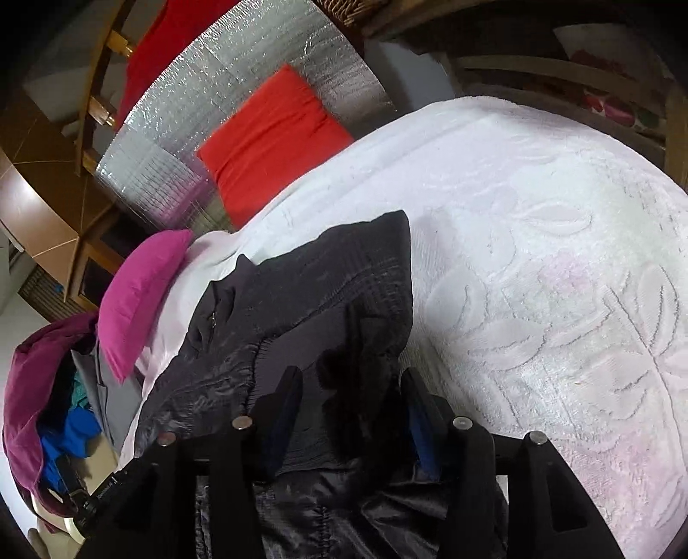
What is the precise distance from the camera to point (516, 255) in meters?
0.161

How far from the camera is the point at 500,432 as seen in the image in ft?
0.375

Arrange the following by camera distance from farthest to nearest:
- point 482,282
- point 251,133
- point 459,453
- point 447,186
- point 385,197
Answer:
point 251,133
point 385,197
point 447,186
point 482,282
point 459,453

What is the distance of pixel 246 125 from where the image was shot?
0.588 metres

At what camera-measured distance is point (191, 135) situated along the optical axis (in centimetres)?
62.3

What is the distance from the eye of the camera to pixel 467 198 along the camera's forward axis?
0.217m

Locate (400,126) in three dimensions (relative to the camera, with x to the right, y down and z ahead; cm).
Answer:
(9.9, -33.3, 41.5)

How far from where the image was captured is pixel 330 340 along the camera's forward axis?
14.7 cm

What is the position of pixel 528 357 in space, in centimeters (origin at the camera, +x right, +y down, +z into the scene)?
(10.5, 3.3, 12.5)

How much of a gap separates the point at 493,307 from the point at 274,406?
0.473ft

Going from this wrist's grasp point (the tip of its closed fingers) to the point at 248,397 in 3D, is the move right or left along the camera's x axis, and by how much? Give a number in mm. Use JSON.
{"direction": "left", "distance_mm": 73}

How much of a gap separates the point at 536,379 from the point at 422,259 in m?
0.133

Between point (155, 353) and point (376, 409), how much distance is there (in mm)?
663

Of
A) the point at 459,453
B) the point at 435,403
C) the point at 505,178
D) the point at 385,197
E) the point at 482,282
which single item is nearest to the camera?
the point at 459,453

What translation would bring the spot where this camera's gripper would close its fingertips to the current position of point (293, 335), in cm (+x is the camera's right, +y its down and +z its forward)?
(-3.8, -1.4, 4.7)

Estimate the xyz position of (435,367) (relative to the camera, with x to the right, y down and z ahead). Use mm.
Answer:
(56, 43, 160)

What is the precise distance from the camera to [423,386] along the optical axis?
0.097 metres

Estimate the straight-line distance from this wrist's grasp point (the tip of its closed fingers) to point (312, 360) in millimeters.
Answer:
27

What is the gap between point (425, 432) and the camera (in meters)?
0.075

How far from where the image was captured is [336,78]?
573mm

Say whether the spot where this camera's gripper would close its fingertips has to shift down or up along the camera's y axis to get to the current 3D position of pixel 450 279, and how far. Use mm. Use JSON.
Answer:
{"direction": "up", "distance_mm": 53}

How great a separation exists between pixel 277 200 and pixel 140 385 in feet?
2.075

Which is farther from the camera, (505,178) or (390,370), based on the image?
(505,178)

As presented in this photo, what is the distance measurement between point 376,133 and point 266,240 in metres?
0.309

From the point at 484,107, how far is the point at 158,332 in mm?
816

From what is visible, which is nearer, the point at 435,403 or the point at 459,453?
the point at 459,453

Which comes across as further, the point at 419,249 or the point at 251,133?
the point at 251,133
